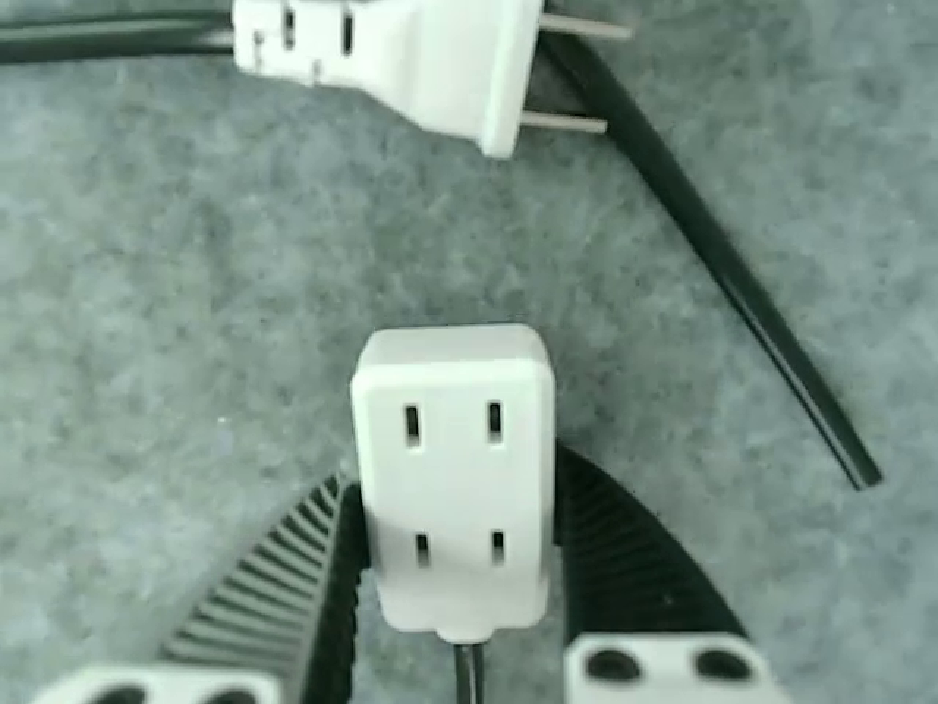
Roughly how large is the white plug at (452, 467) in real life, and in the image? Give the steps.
Actual size ≈ 5.4 cm
Edge pixels: (452, 327), (452, 643)
Size in pixels = 643 - 327 = 316 px
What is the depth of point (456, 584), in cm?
10.7
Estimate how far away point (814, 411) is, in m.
0.120
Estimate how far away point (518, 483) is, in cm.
9.8
